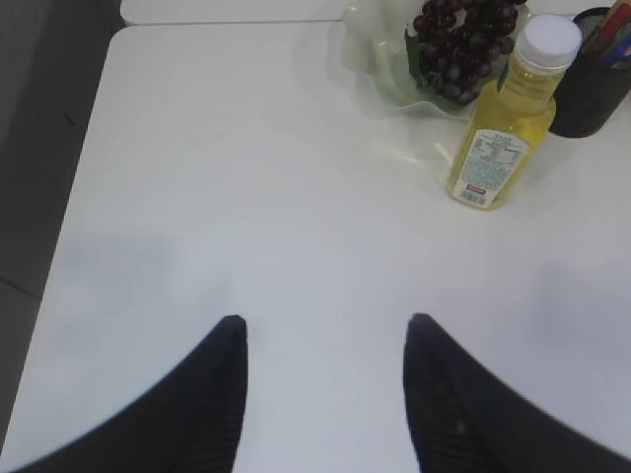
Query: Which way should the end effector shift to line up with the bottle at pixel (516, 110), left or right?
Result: right
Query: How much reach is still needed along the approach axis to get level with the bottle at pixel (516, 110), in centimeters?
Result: 27.3
